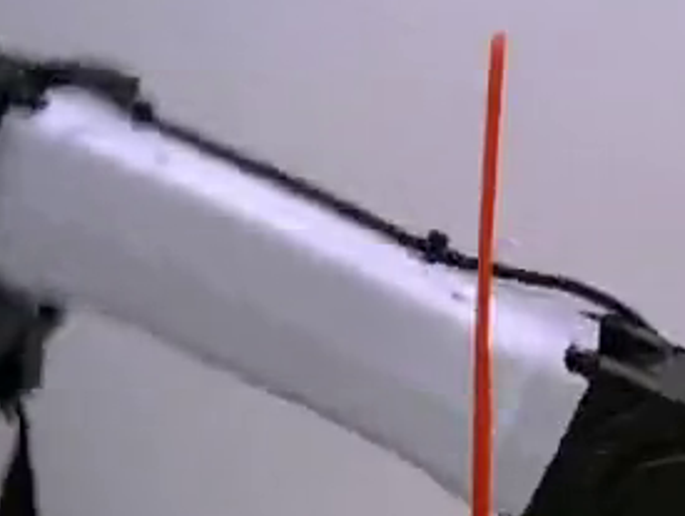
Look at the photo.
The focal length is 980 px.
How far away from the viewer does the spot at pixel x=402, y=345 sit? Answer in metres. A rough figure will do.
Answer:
about 0.27 m
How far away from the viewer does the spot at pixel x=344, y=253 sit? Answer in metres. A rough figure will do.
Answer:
about 0.28 m
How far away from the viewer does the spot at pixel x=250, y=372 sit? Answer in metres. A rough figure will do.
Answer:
about 0.29 m
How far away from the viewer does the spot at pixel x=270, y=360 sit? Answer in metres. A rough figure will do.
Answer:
about 0.28 m
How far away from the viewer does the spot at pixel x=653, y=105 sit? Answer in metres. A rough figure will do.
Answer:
about 0.80 m
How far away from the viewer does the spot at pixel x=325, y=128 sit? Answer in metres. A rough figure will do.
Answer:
about 0.82 m
